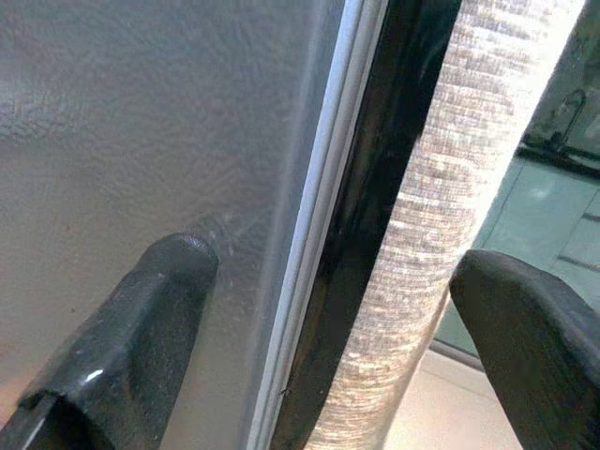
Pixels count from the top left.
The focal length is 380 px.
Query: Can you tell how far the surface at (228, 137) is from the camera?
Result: Approximately 3.4 in.
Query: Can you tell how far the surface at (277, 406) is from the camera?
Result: Approximately 4.6 in.
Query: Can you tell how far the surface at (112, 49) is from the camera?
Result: Approximately 3.5 in.
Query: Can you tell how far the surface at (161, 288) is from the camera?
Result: Approximately 2.9 in.
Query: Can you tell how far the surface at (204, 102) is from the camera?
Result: Approximately 3.4 in.
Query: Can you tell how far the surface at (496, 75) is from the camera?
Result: Approximately 2.9 in.
